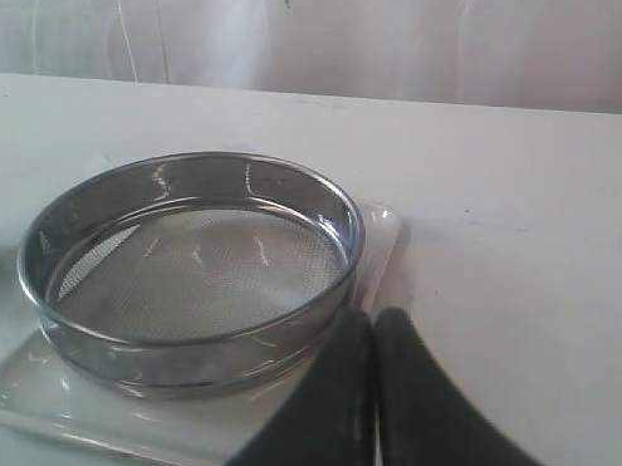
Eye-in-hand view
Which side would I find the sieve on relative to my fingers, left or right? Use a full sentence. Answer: The sieve lies to the gripper's left.
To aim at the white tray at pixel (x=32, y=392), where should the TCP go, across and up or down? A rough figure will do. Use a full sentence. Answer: To aim the arm at the white tray, jog it 7 in to the left and 6 in down.
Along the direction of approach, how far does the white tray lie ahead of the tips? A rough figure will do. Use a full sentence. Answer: Counting only the direction the gripper points, the white tray is ahead of the jaw tips by 7 in.
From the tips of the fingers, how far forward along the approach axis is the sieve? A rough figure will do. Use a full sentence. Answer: Along where the gripper points, the separation between its tips and the sieve is 11 in.
